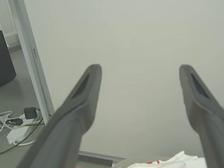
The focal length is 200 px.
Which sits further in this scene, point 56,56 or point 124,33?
point 56,56

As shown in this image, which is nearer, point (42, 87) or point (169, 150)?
point (169, 150)

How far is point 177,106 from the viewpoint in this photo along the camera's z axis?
0.615 m

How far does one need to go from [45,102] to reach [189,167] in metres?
0.698

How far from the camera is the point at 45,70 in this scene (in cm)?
80.3

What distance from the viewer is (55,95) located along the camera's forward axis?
84.2 centimetres

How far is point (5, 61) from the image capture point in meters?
1.851

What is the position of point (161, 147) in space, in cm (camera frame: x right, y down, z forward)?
(17.3, 21.9, 71.7)

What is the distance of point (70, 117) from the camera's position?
77mm

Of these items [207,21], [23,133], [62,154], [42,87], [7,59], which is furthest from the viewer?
[7,59]

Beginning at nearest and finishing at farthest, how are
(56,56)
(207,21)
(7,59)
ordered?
(207,21)
(56,56)
(7,59)

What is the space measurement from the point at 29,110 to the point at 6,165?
31.8cm

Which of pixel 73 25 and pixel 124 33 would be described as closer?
pixel 124 33

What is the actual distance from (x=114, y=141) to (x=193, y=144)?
0.295 metres

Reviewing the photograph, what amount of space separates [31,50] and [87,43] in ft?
0.839

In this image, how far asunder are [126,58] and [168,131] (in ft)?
0.923

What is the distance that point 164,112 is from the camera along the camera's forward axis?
0.648 meters

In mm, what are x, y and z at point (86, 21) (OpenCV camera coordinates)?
(-79, -194, 625)

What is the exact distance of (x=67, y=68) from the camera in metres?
0.748

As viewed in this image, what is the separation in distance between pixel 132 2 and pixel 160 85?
0.258 metres

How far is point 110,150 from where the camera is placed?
84.2cm

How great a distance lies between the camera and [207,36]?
481mm

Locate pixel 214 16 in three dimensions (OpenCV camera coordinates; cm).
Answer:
(25.2, -16.5, 45.3)
